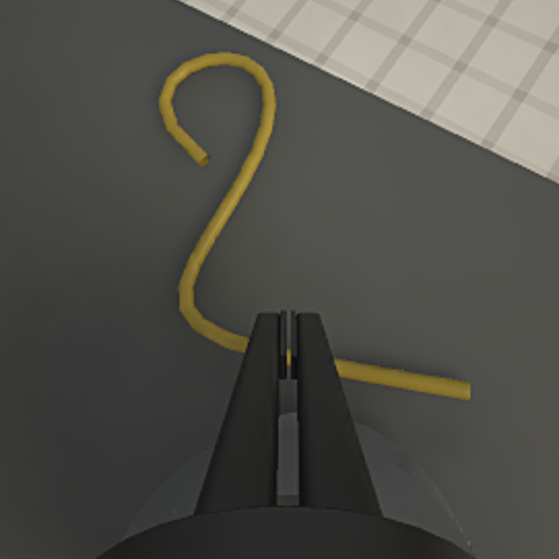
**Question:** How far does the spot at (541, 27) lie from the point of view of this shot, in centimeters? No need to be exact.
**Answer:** 21 cm

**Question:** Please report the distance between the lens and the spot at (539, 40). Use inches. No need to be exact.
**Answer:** 8 in

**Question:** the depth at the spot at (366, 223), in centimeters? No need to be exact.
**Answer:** 21 cm

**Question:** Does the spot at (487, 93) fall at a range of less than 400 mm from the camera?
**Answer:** yes

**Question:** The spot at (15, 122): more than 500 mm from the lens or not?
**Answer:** no

